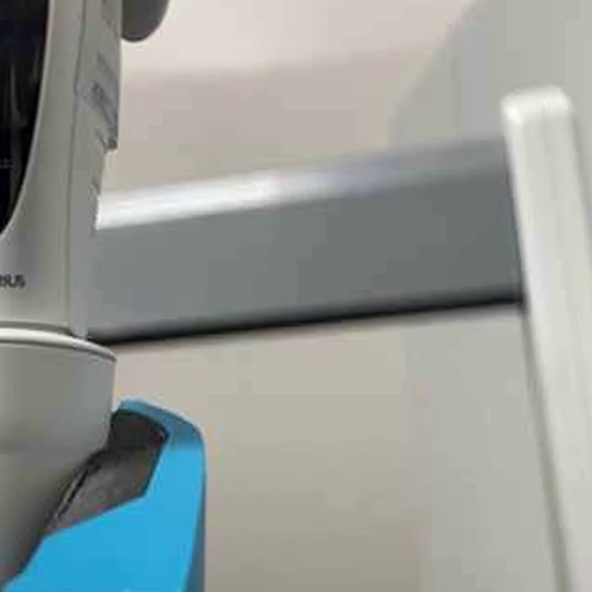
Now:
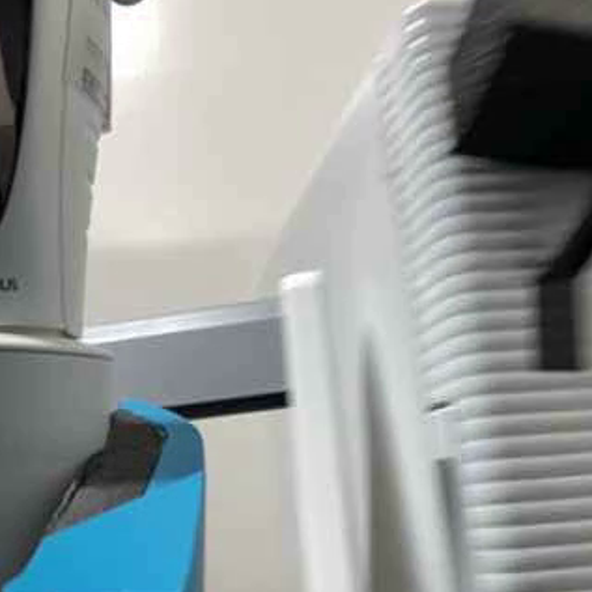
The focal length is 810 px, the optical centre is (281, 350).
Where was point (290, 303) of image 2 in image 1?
[518, 146]
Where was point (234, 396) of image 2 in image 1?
[434, 293]
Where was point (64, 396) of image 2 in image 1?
moved
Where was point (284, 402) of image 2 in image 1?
[511, 302]
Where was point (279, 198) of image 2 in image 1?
[384, 13]
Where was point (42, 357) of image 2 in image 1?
moved
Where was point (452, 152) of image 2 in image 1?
out of view
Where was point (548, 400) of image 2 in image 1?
out of view
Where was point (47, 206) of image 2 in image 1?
moved
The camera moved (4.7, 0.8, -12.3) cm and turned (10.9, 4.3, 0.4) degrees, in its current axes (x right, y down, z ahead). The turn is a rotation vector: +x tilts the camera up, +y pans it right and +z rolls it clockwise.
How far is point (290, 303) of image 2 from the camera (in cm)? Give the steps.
In image 1: (518, 146)
Lens distortion: small
Without the rotation = (518, 146) rotated by (-10.9, -4.3, -0.4) degrees = (447, 305)
Shift in x = 447 - 290 = 157 px
Pixels from centre = 447 - 281 = 166 px
Depth = (focal length · move right - pixels from centre · move ahead) / shift = (810 · 4.7 - 166 · (-12.3)) / 157 = (3807 - (-2041.8)) / 157 = 5848.8 / 157 = 37.3 cm
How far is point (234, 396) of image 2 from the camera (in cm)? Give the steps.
In image 1: (434, 293)
Lens distortion: small
Without the rotation = (434, 293) rotated by (-10.9, -4.3, -0.4) degrees = (372, 447)
Shift in x = 372 - 234 = 138 px
Pixels from centre = 372 - 281 = 91 px
Depth = (focal length · move right - pixels from centre · move ahead) / shift = (810 · 4.7 - 91 · (-12.3)) / 138 = (3807 - (-1119.3)) / 138 = 4926.3 / 138 = 35.7 cm
